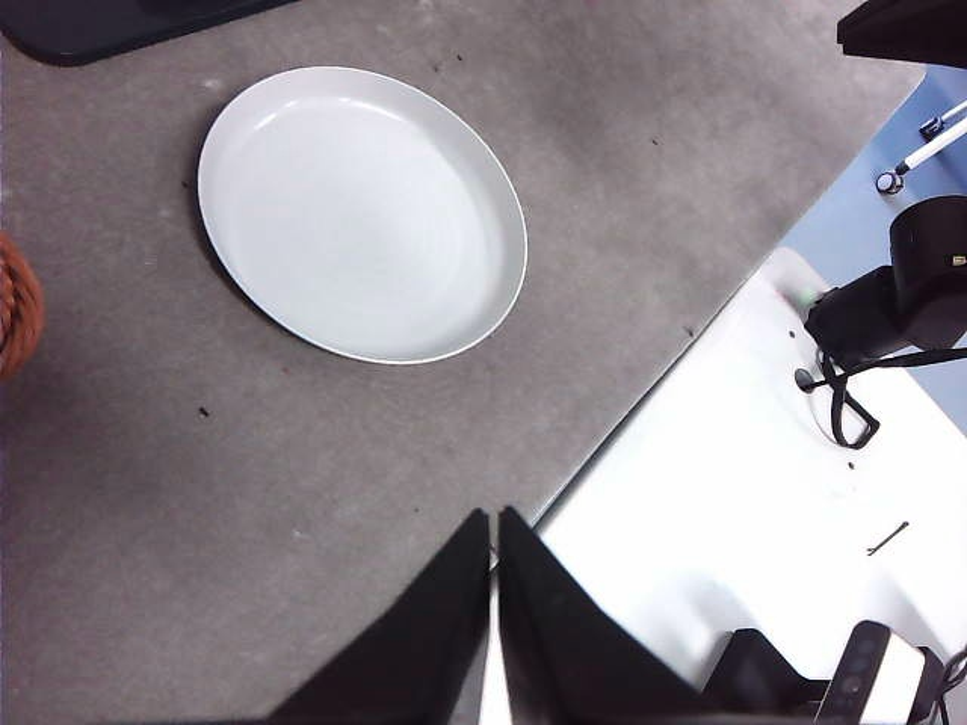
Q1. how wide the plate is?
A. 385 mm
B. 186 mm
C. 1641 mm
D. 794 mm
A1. B

